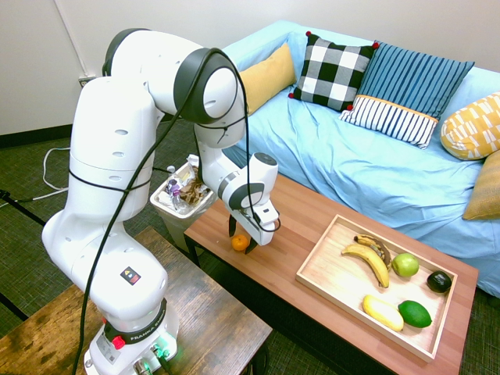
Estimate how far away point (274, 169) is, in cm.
84.7
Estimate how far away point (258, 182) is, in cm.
82.4
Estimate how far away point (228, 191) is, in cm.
80.2
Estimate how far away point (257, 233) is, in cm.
94.6
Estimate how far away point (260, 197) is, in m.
0.83
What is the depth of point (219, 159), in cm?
83.1
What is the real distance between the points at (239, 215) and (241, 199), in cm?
20.8
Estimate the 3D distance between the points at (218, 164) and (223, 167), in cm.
1.5
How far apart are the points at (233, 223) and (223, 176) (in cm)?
26.5
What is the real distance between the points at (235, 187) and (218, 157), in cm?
9.3
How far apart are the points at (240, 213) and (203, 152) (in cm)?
28.7
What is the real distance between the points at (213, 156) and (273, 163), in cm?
16.5
